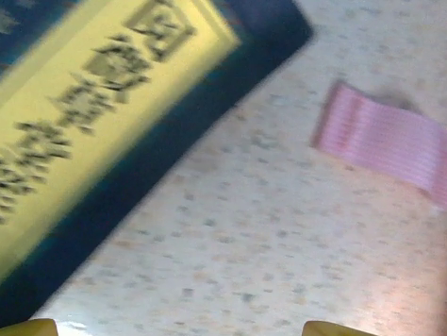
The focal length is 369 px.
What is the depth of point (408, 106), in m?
0.156
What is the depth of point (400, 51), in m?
0.145
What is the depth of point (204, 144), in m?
0.119
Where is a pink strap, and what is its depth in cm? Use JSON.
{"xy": [401, 149], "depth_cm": 14.6}
